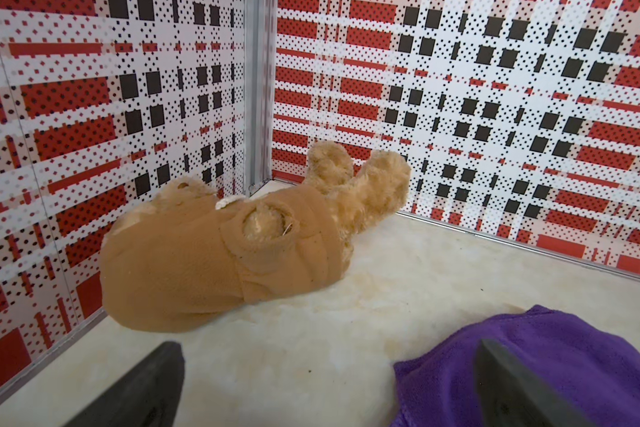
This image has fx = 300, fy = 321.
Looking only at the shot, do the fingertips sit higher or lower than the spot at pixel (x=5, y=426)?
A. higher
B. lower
A
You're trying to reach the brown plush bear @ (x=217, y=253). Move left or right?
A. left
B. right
A
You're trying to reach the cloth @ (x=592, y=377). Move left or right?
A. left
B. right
B
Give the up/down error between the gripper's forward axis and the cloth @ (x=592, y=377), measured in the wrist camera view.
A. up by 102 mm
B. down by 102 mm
B
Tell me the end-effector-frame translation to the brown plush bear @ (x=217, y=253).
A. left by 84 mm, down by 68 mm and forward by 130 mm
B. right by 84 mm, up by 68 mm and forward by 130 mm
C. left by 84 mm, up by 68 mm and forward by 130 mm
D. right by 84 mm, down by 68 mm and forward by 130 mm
A
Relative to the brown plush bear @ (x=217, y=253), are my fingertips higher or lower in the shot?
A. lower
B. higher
A
